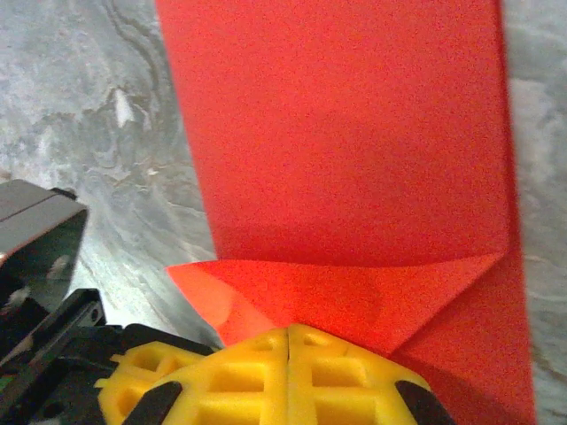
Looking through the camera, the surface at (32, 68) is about 289 millimeters away.
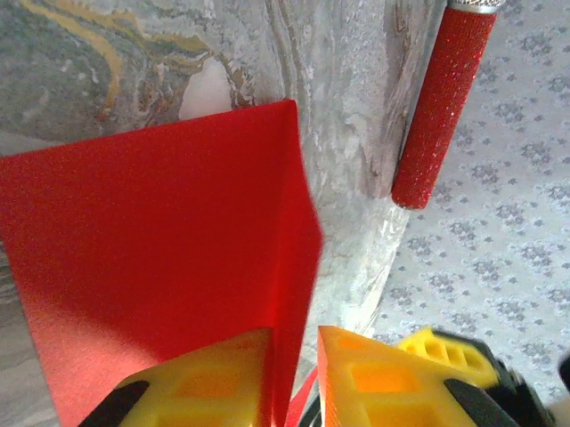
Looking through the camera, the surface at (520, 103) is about 617 millimeters away.
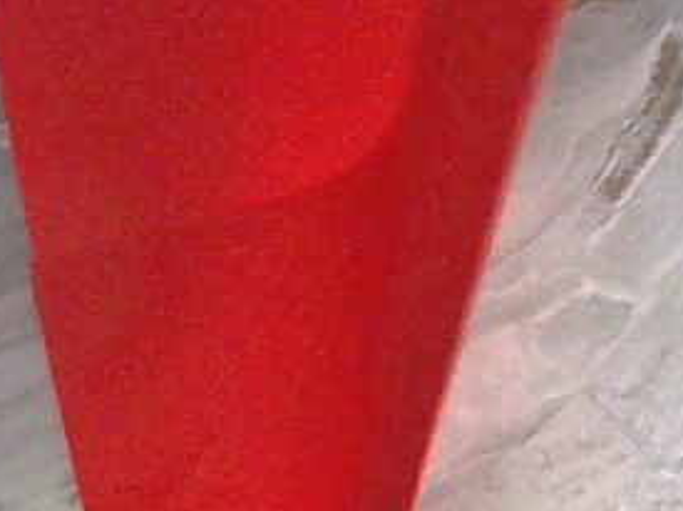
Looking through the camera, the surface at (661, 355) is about 121 millimeters away.
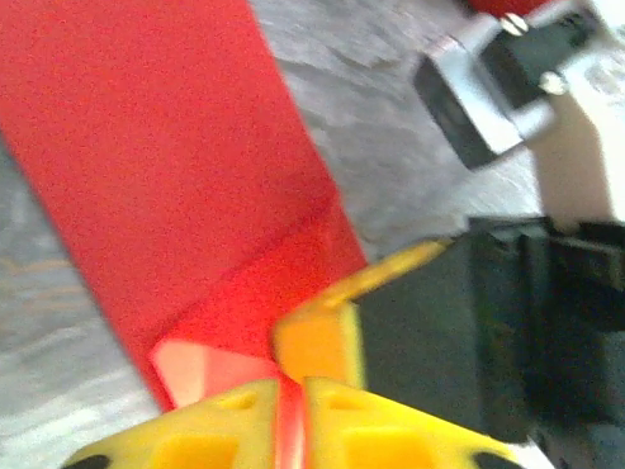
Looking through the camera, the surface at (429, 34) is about 244 millimeters away.
